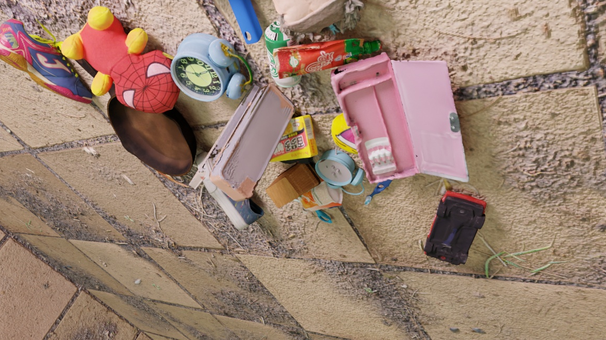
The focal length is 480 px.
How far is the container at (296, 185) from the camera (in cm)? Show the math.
Edges: (270, 198), (314, 170)
Real size ~ 10.8 cm
Size in pixels = sqrt((314 - 270)**2 + (198 - 170)**2) = 52 px
Depth = focal length * real size / size in pixels = 480 * 10.8 / 52 = 99.7 cm
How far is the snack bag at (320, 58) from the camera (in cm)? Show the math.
Edges: (274, 63), (380, 48)
Real size ~ 15.5 cm
Size in pixels = sqrt((380 - 274)**2 + (63 - 48)**2) = 107 px
Depth = focal length * real size / size in pixels = 480 * 15.5 / 107 = 69.5 cm
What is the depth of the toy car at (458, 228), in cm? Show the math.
Edges: (467, 194), (444, 261)
Real size ~ 13.3 cm
Size in pixels = sqrt((467 - 444)**2 + (261 - 194)**2) = 71 px
Depth = focal length * real size / size in pixels = 480 * 13.3 / 71 = 89.9 cm
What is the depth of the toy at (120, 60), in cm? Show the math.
Edges: (81, 29), (172, 109)
Real size ~ 22.3 cm
Size in pixels = sqrt((172 - 81)**2 + (109 - 29)**2) = 121 px
Depth = focal length * real size / size in pixels = 480 * 22.3 / 121 = 88.5 cm
